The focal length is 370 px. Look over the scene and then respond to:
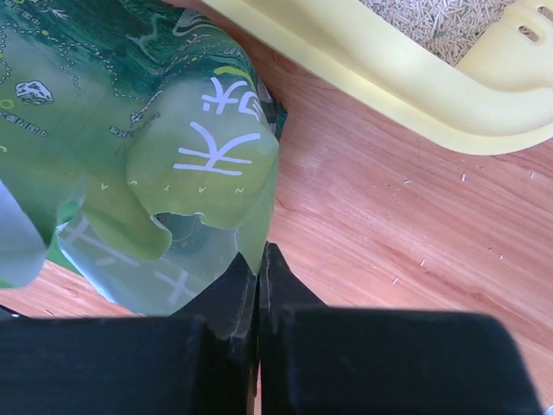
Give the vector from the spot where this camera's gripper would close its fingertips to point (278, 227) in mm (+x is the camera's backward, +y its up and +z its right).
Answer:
(-199, -2, 15)

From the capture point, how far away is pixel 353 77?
0.218 meters

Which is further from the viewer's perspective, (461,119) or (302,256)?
(302,256)

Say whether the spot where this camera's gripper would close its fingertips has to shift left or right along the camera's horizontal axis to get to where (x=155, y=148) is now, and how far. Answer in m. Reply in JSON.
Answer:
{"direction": "left", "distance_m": 0.033}

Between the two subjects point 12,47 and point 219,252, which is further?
point 12,47

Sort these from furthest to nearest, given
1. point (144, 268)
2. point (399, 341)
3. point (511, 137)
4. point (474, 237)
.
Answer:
point (474, 237) → point (511, 137) → point (144, 268) → point (399, 341)

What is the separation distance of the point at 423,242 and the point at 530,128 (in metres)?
0.153

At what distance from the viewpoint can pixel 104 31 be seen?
0.199 metres

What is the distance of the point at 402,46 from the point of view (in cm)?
18.3

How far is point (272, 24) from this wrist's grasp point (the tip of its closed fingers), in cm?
13.7

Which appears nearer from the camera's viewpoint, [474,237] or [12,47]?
[12,47]

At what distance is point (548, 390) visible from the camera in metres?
0.399

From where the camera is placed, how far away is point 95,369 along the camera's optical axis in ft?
0.101

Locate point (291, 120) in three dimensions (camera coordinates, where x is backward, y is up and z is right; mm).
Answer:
(-315, 74, 12)

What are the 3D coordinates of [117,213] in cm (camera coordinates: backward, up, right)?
(-11.9, -0.2, -5.2)

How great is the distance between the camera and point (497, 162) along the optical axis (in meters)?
0.322

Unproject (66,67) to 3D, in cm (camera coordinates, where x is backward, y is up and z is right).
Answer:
(-16.9, 6.6, -9.9)

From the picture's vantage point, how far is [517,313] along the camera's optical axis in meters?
0.370

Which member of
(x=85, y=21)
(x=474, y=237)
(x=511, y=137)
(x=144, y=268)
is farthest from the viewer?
(x=474, y=237)

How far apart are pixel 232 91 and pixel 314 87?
162mm

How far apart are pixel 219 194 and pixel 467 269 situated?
1.006ft

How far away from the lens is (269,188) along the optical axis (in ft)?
0.477

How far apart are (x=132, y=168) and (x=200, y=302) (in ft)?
0.230

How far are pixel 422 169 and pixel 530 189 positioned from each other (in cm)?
9.5

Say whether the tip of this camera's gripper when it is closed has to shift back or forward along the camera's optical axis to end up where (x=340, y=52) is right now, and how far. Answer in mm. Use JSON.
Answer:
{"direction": "forward", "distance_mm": 47}

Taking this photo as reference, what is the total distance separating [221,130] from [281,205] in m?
0.198

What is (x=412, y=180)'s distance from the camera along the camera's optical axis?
0.329 metres
